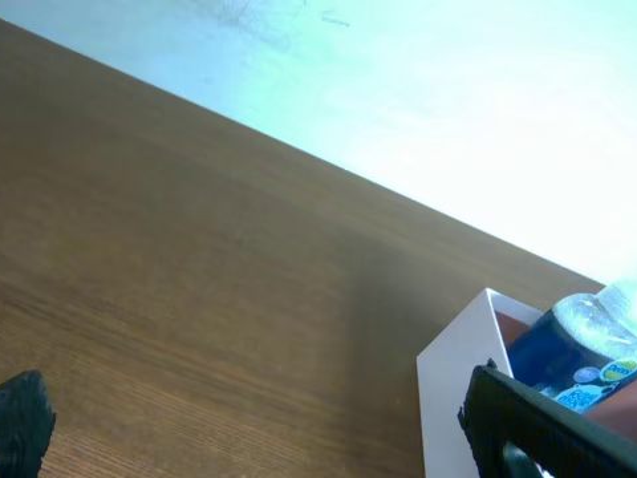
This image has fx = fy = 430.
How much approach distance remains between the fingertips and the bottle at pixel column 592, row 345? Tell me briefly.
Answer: Approximately 140mm.
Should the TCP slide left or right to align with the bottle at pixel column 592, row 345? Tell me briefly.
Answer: Right, I think.
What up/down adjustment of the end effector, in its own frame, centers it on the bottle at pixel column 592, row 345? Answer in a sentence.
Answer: Move 104mm down.
